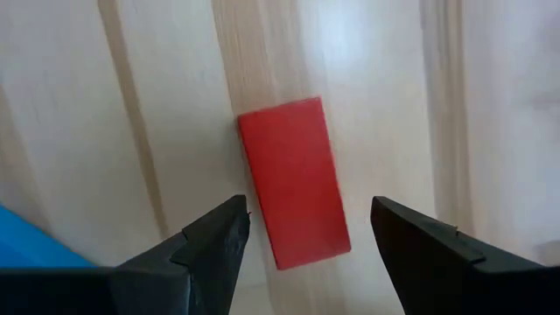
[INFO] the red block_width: 2.8cm
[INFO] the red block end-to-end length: 5.8cm
